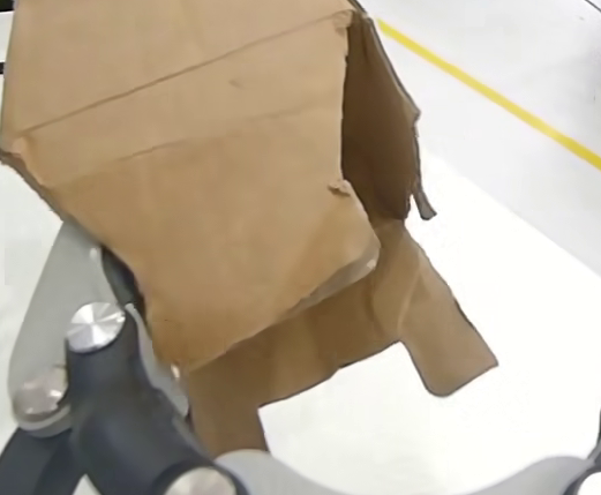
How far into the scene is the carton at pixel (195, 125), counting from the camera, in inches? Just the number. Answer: 4.7
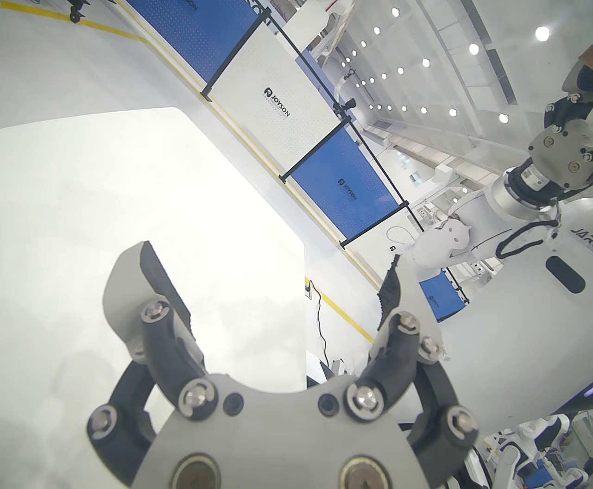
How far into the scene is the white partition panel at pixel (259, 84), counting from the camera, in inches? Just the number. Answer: 99.8
